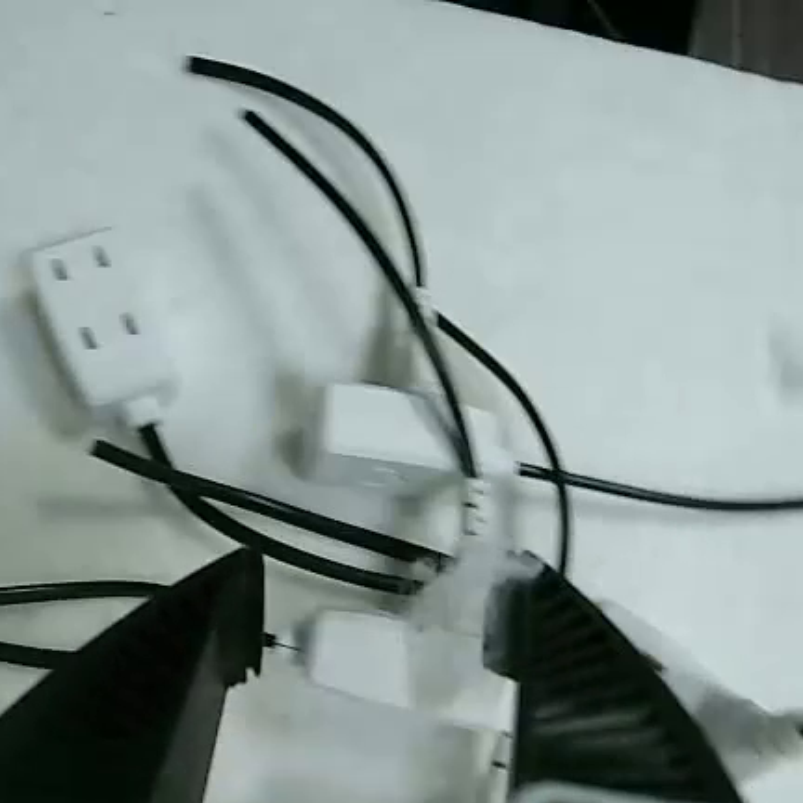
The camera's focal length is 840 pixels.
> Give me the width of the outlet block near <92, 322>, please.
26 mm
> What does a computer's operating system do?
It manages the computer's hardware and lets other programs run.
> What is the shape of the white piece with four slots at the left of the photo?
It is roughly rectangular, like a flat block.
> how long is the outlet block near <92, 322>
52 mm
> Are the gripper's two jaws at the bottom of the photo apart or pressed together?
The two jaws are apart, with a gap between them.
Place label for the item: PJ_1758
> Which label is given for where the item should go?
PJ_1758
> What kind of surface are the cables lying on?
A plain white surface
